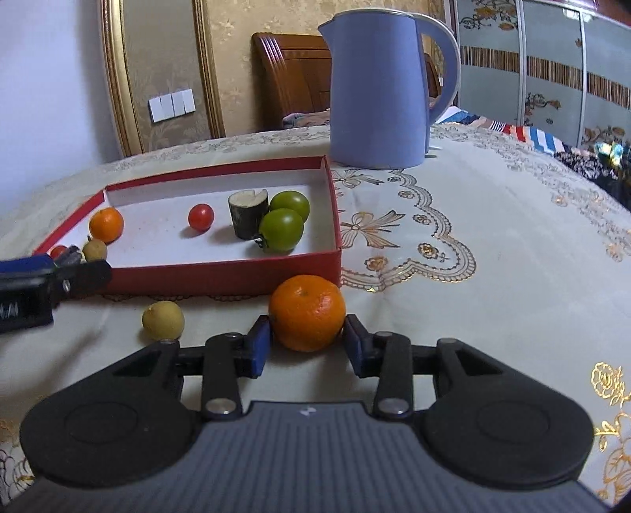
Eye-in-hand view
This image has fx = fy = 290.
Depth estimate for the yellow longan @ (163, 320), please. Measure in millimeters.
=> around 158 millimeters
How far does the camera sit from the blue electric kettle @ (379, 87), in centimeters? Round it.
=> around 34 centimeters
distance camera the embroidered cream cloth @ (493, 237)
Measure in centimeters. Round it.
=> around 23 centimeters
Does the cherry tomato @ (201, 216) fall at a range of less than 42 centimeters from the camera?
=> yes
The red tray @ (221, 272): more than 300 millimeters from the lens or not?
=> no
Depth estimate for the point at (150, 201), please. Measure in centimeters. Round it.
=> around 35 centimeters
